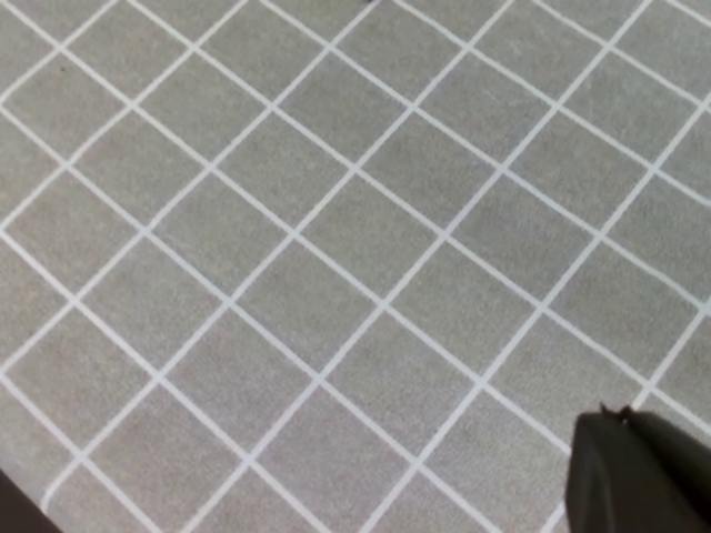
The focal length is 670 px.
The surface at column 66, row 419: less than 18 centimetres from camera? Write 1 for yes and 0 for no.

0

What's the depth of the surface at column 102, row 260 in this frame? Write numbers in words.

thirty centimetres

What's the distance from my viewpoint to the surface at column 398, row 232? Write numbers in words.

thirty-one centimetres

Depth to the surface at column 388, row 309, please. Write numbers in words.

thirty centimetres

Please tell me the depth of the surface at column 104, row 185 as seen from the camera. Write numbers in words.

thirty-two centimetres

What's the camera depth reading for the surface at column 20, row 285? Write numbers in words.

thirty centimetres

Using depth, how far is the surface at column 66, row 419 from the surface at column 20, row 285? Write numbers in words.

six centimetres

